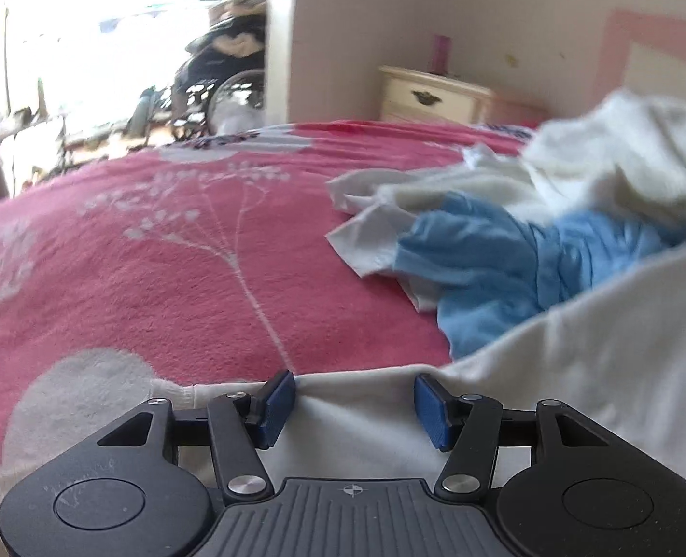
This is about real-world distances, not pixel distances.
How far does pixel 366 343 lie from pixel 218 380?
76mm

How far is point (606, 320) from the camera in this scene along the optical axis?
14.9 cm

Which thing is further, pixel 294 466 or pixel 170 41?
pixel 170 41

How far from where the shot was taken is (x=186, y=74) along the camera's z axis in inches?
55.65

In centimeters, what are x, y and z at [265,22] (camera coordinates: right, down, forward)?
(-35.6, -115.9, 130.3)

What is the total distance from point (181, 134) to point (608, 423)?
1.922 m

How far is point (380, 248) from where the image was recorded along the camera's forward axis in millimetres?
238

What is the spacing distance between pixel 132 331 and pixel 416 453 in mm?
157

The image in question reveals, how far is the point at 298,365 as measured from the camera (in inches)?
6.59

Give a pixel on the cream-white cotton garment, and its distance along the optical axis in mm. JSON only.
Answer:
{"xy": [570, 377], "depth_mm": 144}

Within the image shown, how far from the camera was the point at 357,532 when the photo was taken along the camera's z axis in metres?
0.048

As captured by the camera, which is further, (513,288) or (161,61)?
(161,61)

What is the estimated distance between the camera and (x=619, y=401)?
0.433ft

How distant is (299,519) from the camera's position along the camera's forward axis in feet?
0.166

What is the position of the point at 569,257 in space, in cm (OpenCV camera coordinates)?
(14.5, -1.5, 19.9)

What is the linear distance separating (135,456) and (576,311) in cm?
18.9

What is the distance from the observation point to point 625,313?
0.485ft

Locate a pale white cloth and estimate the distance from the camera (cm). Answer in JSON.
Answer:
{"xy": [367, 228], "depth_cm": 24.9}

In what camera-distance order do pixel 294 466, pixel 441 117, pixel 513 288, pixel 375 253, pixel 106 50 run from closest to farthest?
pixel 294 466 → pixel 513 288 → pixel 375 253 → pixel 441 117 → pixel 106 50
